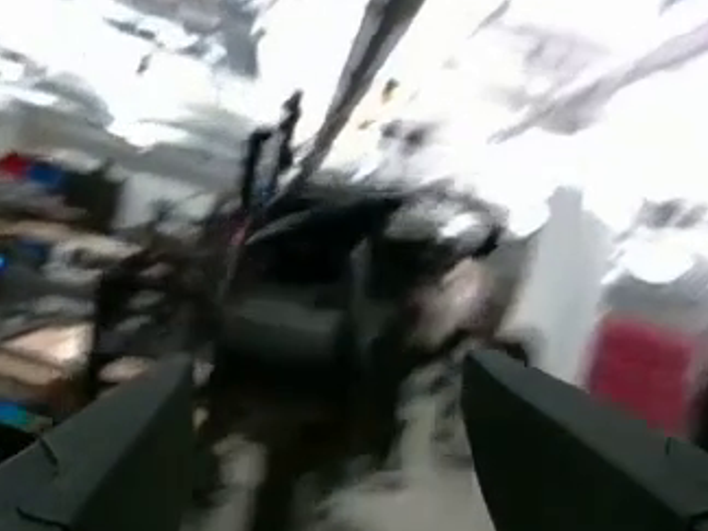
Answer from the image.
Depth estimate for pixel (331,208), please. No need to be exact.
Its depth is about 31 cm.
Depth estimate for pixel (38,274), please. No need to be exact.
Its depth is about 466 cm.
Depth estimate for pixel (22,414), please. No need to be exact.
Its depth is about 223 cm.
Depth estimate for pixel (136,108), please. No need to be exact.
Its depth is about 537 cm.
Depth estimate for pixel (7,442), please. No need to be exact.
Its depth is about 224 cm.
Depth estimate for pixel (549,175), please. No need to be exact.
Its depth is about 537 cm.
